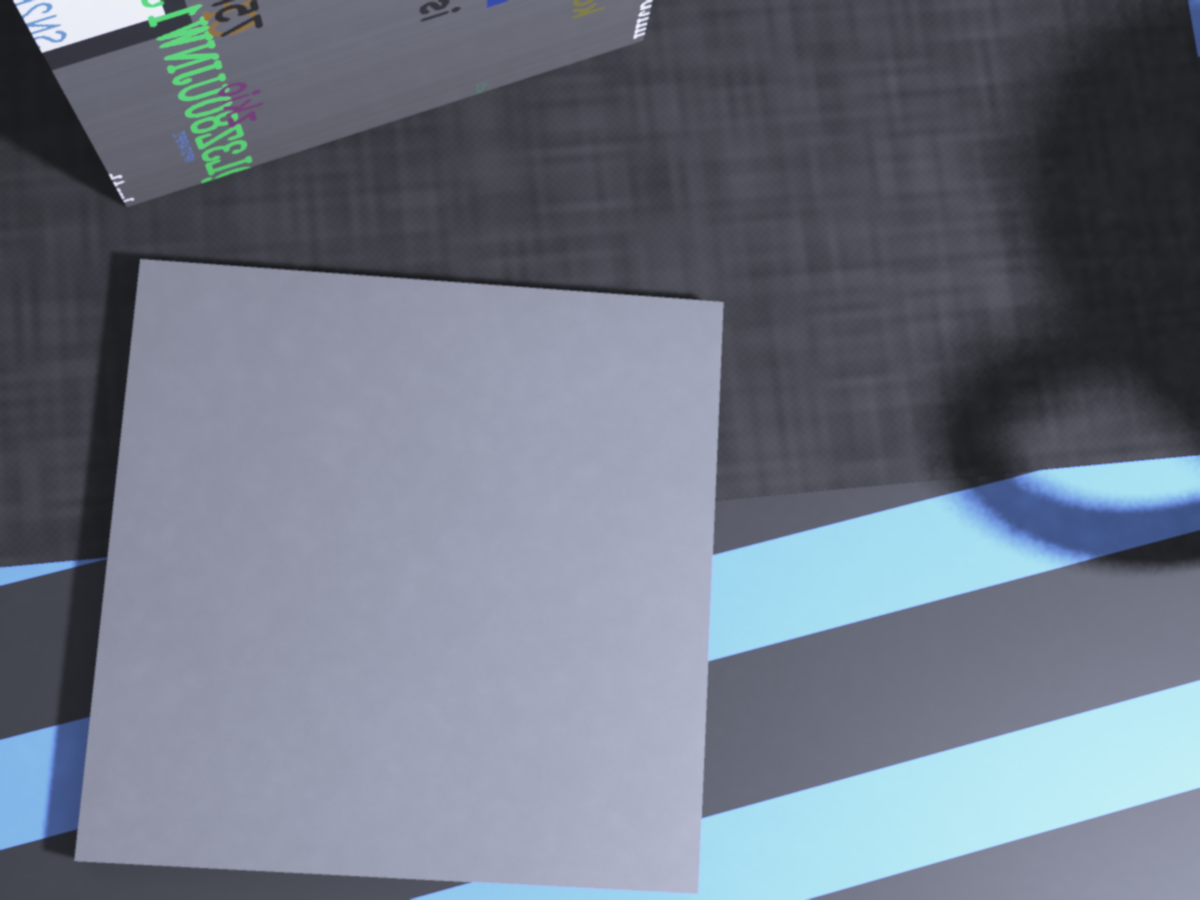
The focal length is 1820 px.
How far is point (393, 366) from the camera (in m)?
0.304
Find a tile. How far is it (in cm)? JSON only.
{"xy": [407, 582], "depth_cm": 29.7}
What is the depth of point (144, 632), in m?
0.292
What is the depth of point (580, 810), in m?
0.292
